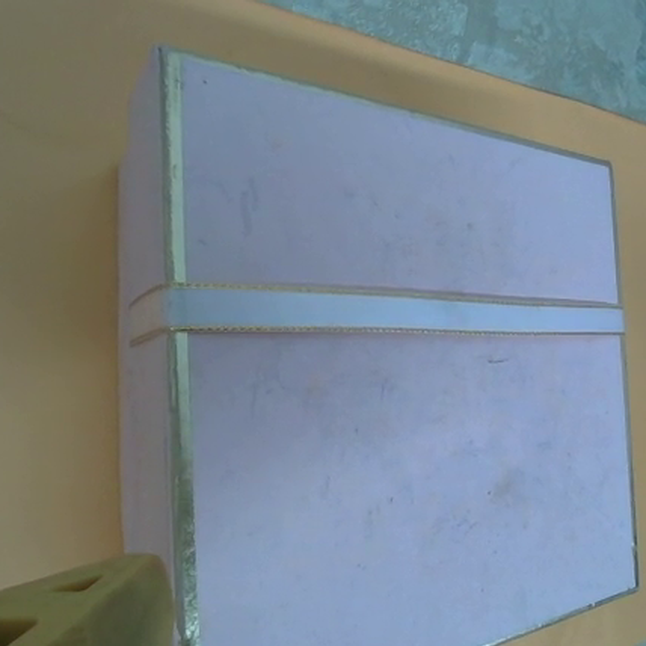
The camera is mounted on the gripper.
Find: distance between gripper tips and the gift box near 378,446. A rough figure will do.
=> About 0.05 metres straight-line.
